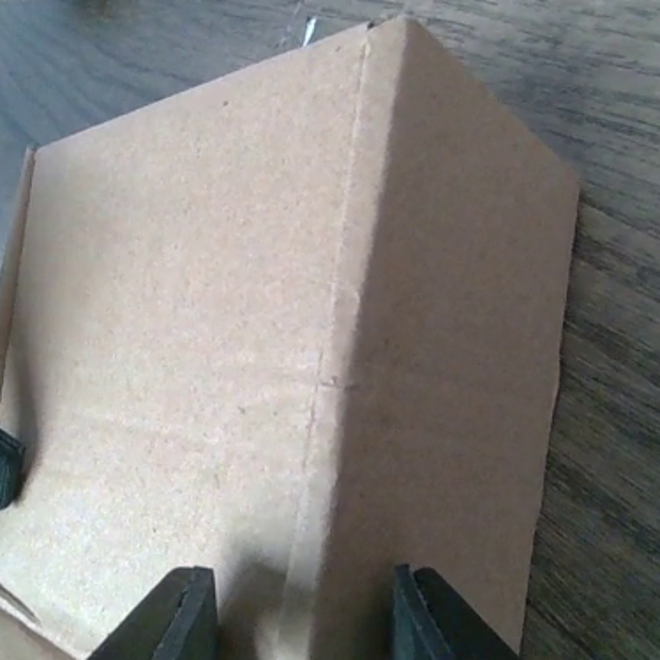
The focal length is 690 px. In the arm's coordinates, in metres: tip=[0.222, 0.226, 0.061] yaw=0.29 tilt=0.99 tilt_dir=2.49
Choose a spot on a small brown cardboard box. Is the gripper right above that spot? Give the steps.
Small brown cardboard box: at (277, 329)
Where the gripper would land: (302, 608)
Error right in the picture ≈ 0.005 m (measured in the arm's xy plane; from this camera angle, the point appears left of the landing spot)
Error up in the picture ≈ 0.037 m
Picture right, in the arm's axes = (cos(yaw), sin(yaw)) = (cos(0.29), sin(0.29)) = (0.958, 0.286)
Picture up, in the arm's axes = (-sin(yaw), cos(yaw)) = (-0.286, 0.958)
Move = error right × picture right + error up × picture up = 0.005 × (0.958, 0.286) + 0.037 × (-0.286, 0.958) = (-0.006, 0.037) m
Target = tip + move = (0.222, 0.226) + (-0.006, 0.037) = (0.216, 0.263) m
Length of the move = √((-0.006)² + 0.037²) = 0.037 m
Lined up (within 0.02 m)? 0.037 ≥ 0.02, so no
